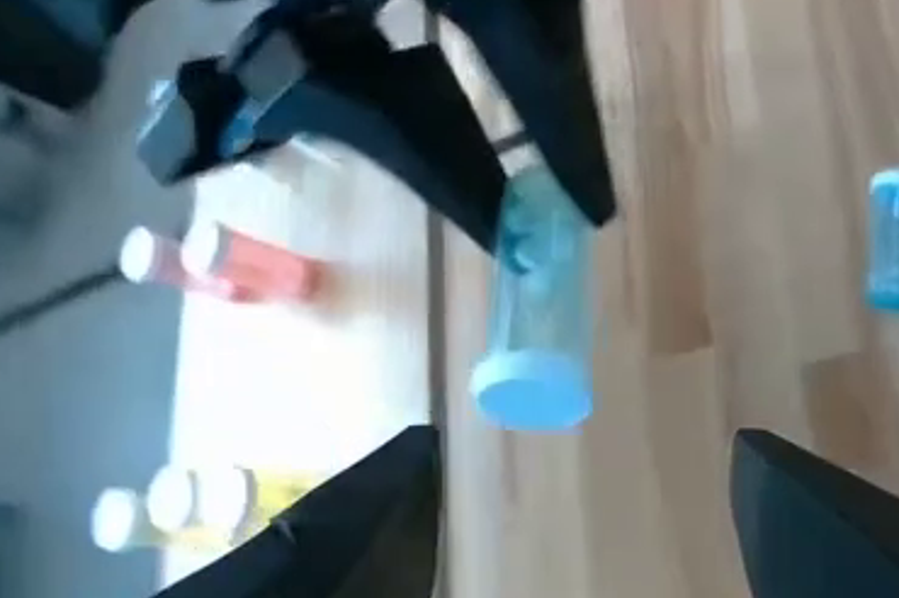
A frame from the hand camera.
How far does the hand need to go straight ahead to be even with the white cap @ x=533, y=395? Answer: 6.5 cm
Estimate how far the white cap @ x=533, y=395 sits to the left or right of the gripper tips. Answer: left 1.0 cm
